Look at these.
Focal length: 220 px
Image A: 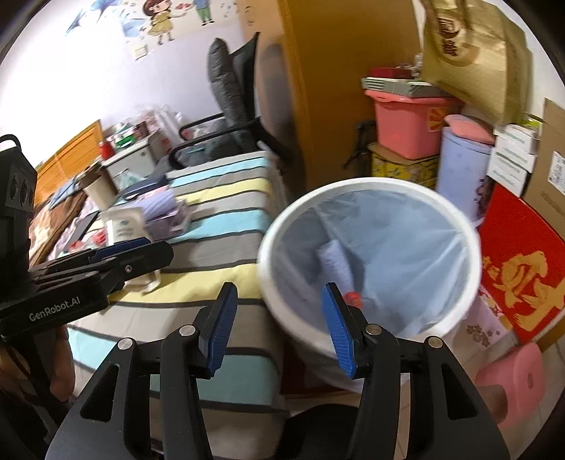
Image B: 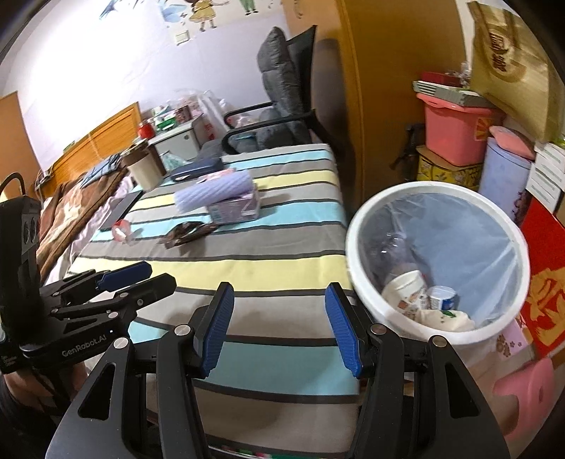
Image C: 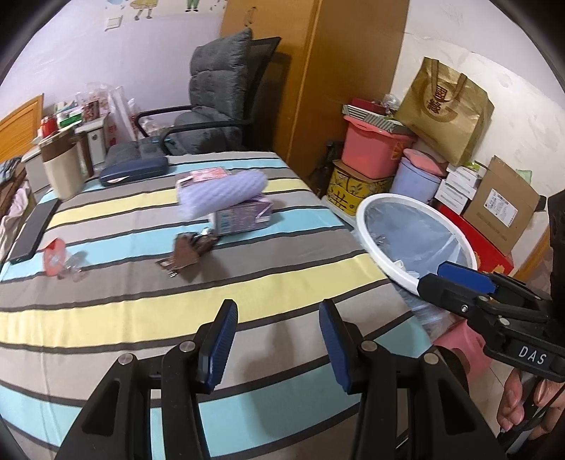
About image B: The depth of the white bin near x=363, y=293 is 18.3 centimetres.
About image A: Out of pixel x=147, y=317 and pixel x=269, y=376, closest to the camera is pixel x=269, y=376.
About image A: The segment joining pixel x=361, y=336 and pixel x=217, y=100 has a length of 71.9 centimetres.
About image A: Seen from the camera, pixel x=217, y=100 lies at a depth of 57.7 centimetres.
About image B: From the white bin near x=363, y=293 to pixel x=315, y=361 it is 7.5 centimetres.
